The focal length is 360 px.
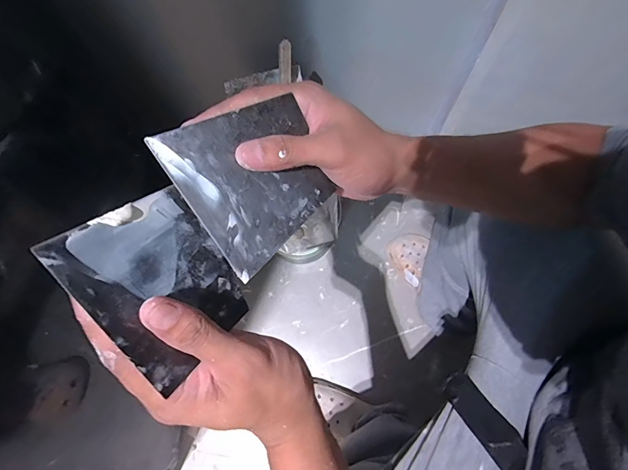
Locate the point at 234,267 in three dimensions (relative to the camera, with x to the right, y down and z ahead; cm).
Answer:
(-5.5, 2.2, 25.6)

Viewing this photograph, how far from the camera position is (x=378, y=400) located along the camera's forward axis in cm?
76.8

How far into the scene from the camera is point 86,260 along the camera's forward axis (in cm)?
18.0

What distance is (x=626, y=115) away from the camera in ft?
1.495

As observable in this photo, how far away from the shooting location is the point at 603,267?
0.395 metres

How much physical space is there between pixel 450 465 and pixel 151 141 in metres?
0.373

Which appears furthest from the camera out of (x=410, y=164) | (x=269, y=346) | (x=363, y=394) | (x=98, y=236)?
(x=363, y=394)

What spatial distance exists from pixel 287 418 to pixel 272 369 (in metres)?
0.040

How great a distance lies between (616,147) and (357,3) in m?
0.398

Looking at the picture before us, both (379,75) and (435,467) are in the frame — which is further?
(379,75)

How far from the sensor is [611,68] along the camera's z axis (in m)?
0.416

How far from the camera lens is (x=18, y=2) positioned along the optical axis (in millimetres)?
444

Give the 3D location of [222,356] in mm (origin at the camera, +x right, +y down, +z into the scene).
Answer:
(-50, 66, 205)

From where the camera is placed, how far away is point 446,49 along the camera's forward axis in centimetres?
51.7

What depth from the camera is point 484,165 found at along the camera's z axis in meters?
0.303

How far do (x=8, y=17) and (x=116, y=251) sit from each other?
0.451m

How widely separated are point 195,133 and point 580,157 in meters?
0.318

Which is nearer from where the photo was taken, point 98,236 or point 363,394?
point 98,236

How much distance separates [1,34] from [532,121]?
2.228ft

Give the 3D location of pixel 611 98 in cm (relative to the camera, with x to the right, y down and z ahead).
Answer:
(38.0, -17.5, 44.5)

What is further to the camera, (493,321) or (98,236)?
(493,321)

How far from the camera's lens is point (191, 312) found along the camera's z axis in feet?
0.668

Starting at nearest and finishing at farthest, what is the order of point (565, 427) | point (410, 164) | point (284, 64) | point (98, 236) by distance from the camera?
point (98, 236) → point (410, 164) → point (565, 427) → point (284, 64)
